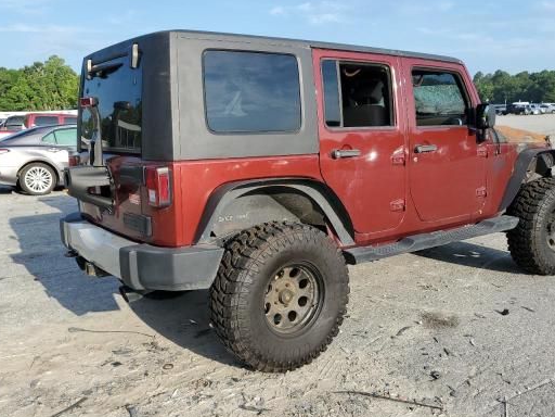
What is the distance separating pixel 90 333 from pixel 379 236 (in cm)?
229

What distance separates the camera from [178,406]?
3045mm

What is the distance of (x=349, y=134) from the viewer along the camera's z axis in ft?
12.5

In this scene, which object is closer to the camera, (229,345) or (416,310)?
(229,345)

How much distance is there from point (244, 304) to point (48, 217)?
6581 millimetres

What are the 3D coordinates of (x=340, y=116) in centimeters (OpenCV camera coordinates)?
(45, -65, 382)

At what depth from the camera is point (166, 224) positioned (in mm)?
3171

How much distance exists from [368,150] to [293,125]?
645 millimetres

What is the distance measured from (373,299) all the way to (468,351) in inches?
47.2

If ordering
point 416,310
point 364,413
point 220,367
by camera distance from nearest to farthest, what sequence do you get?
point 364,413 → point 220,367 → point 416,310

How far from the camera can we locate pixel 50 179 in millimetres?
11549

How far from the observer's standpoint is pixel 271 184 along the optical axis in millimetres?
3440

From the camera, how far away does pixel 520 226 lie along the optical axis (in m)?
4.95

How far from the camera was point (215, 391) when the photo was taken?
3.20 meters

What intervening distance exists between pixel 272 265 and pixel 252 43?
1380 millimetres

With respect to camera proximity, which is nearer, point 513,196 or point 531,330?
point 531,330

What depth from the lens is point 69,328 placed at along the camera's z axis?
422 centimetres

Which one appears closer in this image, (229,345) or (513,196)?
(229,345)

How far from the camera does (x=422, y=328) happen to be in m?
4.00

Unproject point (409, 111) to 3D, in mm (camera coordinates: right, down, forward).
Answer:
(1031, -759, 4186)

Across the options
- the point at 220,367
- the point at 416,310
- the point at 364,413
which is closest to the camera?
the point at 364,413

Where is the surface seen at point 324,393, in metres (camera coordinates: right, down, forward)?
(0.27, 1.07, 3.13)

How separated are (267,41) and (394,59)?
1210 millimetres
